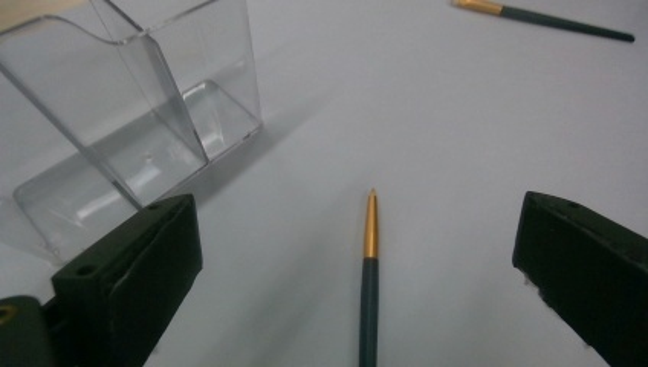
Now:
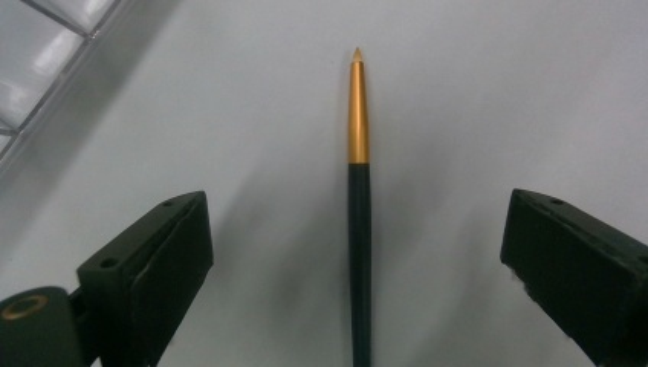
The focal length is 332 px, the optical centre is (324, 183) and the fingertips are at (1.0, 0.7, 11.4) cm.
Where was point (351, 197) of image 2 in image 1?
[364, 282]
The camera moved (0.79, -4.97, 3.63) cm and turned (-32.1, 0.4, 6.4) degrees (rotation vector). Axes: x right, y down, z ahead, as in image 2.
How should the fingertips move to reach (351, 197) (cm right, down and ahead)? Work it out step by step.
In image 1: (364, 282)
Lens distortion: small
With the camera's turn undone = (364, 282) rotated by (32.1, -0.4, -6.4) degrees = (362, 86)
Parallax in y = 86 - 197 = -111 px
Pixels from centre = 86 - 183 = -97 px
Depth = (focal length * move down - pixels from centre * move ahead) / parallax = (332 * (-4.97) - (-97) * 3.63) / (-111) = (-1650.04 - (-352.11)) / (-111) = -1297.93 / (-111) = 11.7 cm
Right of the camera = (x - centre x) * depth / focal length = (351 - 324) * 11.7 / 332 = 1.0 cm
Down from the camera = (y - centre y) * depth / focal length = (197 - 183) * 11.7 / 332 = 0.5 cm
Offset = (right, down, depth) - fingertips = (1.0, 0.5, 11.7) - (1.0, 0.7, 11.4) = (0.0, -0.2, 0.3) cm
Between the fingers? yes
